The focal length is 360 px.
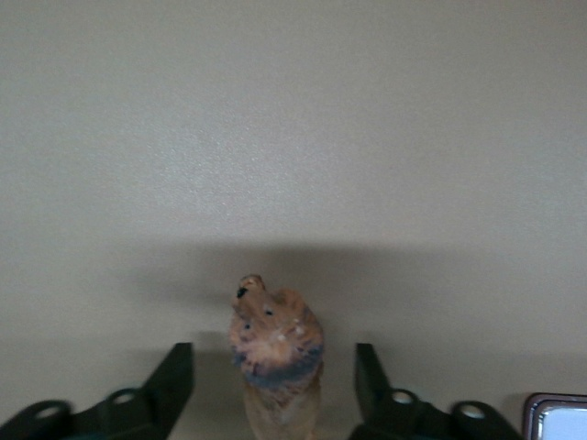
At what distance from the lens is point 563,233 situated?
0.187 metres

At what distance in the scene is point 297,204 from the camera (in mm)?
180

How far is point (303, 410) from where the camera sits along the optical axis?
0.444 ft

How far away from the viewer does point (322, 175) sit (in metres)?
0.180

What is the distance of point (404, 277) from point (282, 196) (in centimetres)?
7.6

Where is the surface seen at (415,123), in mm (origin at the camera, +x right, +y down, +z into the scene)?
(61, -52, 182)

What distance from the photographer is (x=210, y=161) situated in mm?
177

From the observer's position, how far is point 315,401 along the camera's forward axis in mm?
144

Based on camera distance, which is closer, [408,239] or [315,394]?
[315,394]

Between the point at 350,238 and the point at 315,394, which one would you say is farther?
the point at 350,238

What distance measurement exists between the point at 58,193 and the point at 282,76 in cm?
12.5

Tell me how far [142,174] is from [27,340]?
0.100 meters

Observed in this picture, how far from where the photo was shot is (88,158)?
0.570 feet

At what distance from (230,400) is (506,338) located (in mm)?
148

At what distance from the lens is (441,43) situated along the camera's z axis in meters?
0.181

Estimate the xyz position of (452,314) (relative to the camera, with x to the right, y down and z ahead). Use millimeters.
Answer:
(82, 48, 185)
